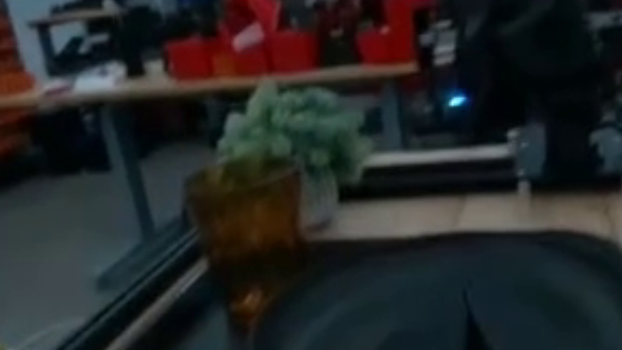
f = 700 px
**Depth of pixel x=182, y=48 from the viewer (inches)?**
The distance from the camera to pixel x=182, y=48 is 88.8 in.

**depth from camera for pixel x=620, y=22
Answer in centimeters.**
Pixel x=620, y=22 sits 49.3 cm from the camera.

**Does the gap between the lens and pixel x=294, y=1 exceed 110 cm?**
yes

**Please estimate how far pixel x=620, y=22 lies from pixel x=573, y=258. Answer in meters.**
The estimated distance from pixel x=573, y=258 to pixel x=620, y=22 is 0.177 m.

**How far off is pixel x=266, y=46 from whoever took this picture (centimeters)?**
The depth of pixel x=266, y=46 is 215.6 cm.

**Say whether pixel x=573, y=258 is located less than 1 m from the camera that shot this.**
yes

